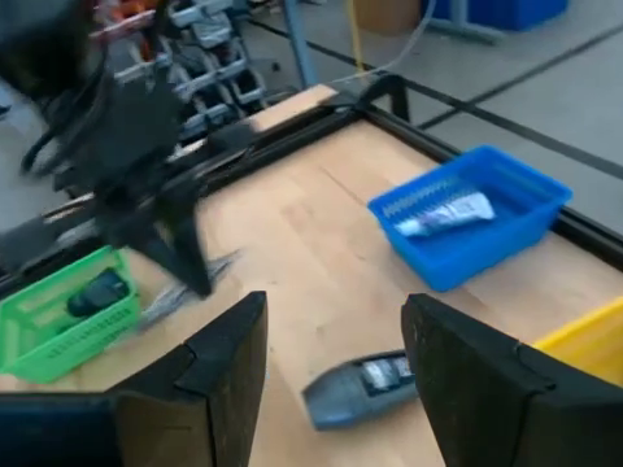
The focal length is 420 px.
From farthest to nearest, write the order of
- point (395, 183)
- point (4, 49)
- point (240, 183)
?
1. point (240, 183)
2. point (395, 183)
3. point (4, 49)

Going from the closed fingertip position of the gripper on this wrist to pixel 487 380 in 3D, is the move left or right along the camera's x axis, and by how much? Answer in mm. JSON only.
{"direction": "right", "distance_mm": 23}

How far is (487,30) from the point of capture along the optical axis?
9.238 ft

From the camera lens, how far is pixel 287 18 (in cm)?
236.0

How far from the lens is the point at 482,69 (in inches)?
98.46

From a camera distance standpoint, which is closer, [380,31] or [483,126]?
[483,126]

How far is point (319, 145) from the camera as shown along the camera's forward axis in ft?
2.148

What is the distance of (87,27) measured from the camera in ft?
0.728

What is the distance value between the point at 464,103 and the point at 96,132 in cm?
233.4

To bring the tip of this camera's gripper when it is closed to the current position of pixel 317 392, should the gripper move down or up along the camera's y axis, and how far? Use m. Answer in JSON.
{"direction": "down", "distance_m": 0.101}

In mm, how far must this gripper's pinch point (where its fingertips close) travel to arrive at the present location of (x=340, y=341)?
293

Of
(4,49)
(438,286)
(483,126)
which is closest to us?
(4,49)

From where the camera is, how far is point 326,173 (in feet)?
1.961

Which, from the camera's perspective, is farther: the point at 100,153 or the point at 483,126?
the point at 483,126

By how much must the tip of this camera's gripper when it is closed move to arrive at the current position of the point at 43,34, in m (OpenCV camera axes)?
(-0.135, -0.115, 0.087)

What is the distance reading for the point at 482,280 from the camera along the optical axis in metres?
0.404

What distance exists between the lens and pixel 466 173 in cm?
46.6

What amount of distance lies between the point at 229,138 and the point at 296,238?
9.31 inches

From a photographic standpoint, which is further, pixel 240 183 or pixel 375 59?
pixel 375 59

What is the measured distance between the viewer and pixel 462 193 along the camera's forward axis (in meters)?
0.471

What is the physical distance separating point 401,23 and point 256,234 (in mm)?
3203

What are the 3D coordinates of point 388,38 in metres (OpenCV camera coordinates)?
(0.587, -1.491, 3.230)

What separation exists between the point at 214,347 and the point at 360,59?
323.8 cm

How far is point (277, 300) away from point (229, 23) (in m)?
1.958

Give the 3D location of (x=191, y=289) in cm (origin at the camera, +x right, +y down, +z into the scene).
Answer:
(-8.1, 3.8, 28.1)

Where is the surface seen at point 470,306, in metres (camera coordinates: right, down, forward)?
(0.144, 0.067, 0.386)

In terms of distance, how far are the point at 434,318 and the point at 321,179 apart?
19.99 inches
